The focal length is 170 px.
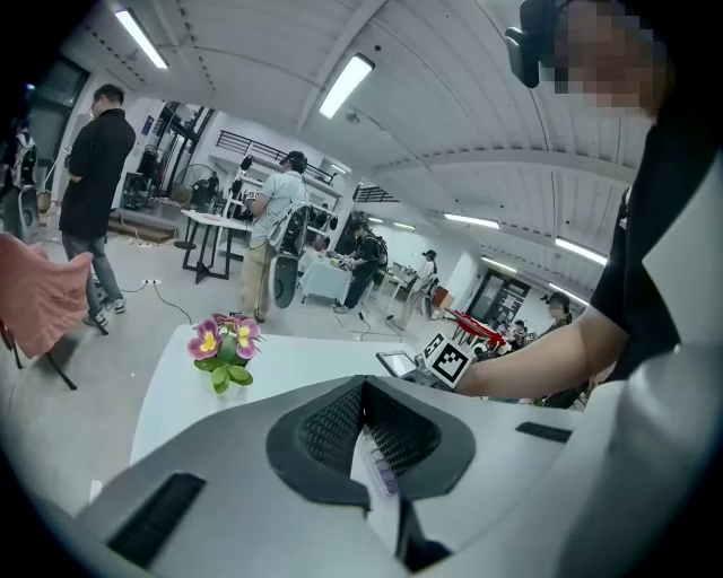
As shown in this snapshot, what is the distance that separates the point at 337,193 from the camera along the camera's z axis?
3.225 m

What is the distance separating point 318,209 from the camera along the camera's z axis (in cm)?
301.3

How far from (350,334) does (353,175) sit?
137.79 inches

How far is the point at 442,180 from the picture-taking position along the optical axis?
9.080ft

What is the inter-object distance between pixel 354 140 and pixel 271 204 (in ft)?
9.140

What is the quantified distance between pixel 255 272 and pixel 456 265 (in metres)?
5.034

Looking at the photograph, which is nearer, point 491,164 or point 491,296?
point 491,164

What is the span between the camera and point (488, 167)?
178.3 centimetres

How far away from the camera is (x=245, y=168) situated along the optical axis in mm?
2152

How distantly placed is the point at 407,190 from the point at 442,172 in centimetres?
155.4

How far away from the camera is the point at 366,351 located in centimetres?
55.8

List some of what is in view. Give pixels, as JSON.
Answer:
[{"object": "cable", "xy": [170, 304]}]

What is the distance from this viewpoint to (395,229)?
5.644 metres

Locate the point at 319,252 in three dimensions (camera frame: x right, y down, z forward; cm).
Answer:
(-67.6, -62.7, 267.6)

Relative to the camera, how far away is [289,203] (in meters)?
1.194

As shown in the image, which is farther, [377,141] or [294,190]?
[377,141]

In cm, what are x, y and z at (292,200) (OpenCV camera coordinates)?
(-54.0, -71.3, 119.3)

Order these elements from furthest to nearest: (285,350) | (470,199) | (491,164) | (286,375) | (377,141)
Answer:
(470,199) → (377,141) → (491,164) → (285,350) → (286,375)
